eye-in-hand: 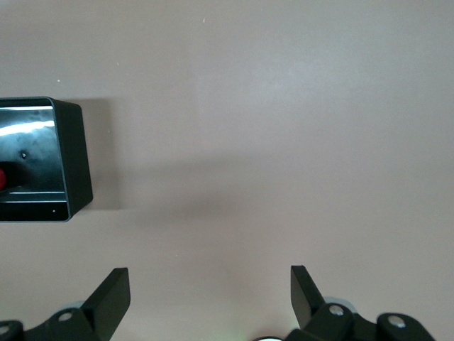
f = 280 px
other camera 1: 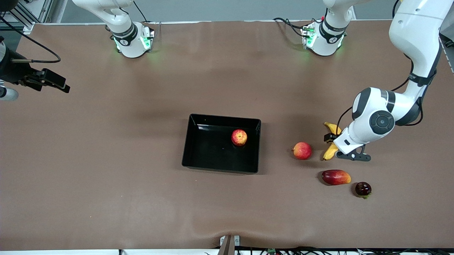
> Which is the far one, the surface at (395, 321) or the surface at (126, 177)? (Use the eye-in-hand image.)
surface at (126, 177)
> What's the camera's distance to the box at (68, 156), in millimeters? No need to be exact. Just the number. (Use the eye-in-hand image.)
539
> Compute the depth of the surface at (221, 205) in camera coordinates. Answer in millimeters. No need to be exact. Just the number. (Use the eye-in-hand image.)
617
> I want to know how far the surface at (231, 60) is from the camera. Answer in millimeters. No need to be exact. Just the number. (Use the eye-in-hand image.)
551
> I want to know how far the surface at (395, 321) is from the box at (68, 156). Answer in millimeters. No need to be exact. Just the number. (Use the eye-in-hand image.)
587
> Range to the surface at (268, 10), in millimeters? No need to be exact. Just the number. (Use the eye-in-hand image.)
527
